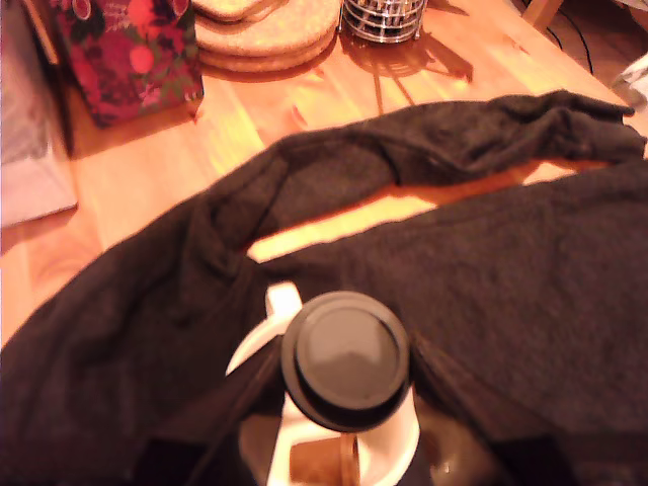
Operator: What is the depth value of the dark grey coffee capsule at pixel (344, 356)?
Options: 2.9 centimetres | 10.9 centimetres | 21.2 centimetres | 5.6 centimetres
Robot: 10.9 centimetres
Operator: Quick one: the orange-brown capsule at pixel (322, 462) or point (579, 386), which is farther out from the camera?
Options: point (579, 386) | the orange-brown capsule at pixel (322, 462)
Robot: point (579, 386)
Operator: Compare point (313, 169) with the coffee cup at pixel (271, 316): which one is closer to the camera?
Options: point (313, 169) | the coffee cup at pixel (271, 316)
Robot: the coffee cup at pixel (271, 316)
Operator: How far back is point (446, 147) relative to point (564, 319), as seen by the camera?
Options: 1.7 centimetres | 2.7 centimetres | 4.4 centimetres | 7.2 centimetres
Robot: 7.2 centimetres
